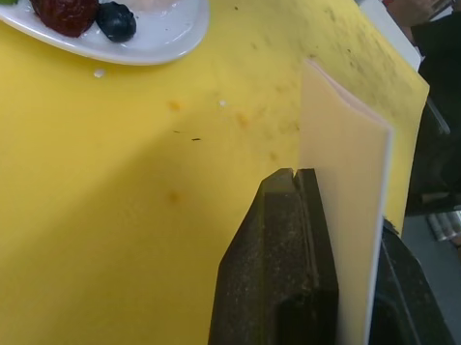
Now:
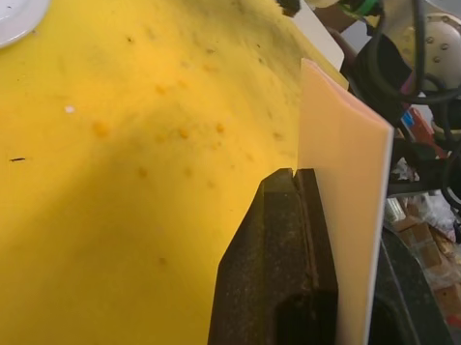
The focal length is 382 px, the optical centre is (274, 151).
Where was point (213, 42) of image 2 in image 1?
[313, 48]
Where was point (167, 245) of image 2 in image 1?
hidden
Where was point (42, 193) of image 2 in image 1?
[213, 165]
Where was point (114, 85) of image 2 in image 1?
[248, 84]
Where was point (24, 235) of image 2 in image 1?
[206, 194]
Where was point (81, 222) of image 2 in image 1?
[238, 190]
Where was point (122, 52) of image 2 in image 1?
[250, 57]
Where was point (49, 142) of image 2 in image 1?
[213, 128]
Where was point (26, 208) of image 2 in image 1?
[205, 175]
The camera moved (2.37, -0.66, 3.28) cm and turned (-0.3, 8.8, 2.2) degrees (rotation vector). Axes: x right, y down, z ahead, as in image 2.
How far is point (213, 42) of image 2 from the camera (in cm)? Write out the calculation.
In image 1: (313, 48)
Lens distortion: small
Without the rotation = (313, 48) rotated by (0.3, -8.8, -2.2) degrees = (250, 46)
Shift in x = 250 − 213 = 37 px
Pixels from centre = 250 − 274 = -24 px
Depth = (focal length × move right − pixels from centre × move ahead) ÷ shift = (382 × 2.37 − (-24) × 3.28) ÷ 37 = (905.34 − (-78.72)) ÷ 37 = 984.06 ÷ 37 = 26.6 cm
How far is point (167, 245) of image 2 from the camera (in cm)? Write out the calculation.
In image 1: hidden, so can't triangulate
Estimated depth ≈ 14.3 cm
